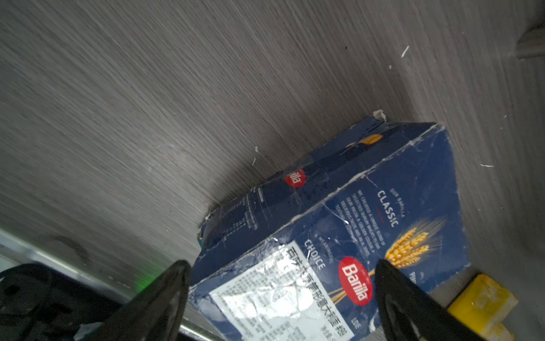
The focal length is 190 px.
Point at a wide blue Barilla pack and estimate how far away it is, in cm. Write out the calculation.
Location: (339, 221)
Opposite edges: (210, 322), (455, 172)
Span in the image = √((455 - 210)² + (322 - 172)²) = 287 px
Real span ≈ 18.9 cm
Distance from the camera = focal length × real span / span in the image = 190 × 18.9 / 287 = 12.5 cm
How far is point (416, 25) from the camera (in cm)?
16.9
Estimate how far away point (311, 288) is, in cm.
13.0
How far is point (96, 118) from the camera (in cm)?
13.7
